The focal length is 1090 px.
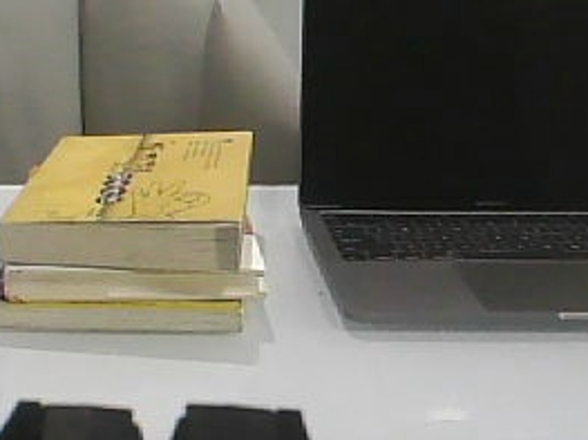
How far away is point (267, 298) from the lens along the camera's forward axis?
0.70m

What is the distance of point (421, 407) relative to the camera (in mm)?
574

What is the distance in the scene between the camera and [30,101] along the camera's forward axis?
3.824 ft

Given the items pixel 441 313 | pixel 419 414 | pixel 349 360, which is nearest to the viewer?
pixel 419 414

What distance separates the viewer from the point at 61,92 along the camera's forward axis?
3.886 feet

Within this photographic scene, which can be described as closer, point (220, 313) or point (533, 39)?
point (220, 313)

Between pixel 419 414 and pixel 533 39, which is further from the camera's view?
pixel 533 39

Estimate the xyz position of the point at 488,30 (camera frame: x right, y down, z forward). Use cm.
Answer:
(14.4, -14.2, 85.1)

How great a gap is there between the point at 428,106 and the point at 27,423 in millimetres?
765

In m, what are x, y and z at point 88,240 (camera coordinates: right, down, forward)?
(-0.119, 0.012, 0.629)

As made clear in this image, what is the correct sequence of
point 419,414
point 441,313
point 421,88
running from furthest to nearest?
point 421,88
point 441,313
point 419,414

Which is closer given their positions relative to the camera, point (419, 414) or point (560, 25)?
point (419, 414)

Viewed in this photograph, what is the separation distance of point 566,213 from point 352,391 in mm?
350

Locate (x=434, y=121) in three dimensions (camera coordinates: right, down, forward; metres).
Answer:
(0.106, -0.075, 0.859)

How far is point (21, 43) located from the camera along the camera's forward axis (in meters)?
1.16

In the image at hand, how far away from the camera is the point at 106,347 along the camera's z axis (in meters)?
0.62

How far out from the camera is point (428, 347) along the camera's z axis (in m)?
0.65

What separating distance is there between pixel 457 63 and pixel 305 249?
19.0 centimetres

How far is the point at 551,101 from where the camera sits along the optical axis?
34.18 inches

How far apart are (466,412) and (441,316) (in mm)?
104

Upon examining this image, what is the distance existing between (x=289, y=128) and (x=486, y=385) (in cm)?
56.3

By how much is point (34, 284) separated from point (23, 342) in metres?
0.04

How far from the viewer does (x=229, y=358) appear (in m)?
0.61
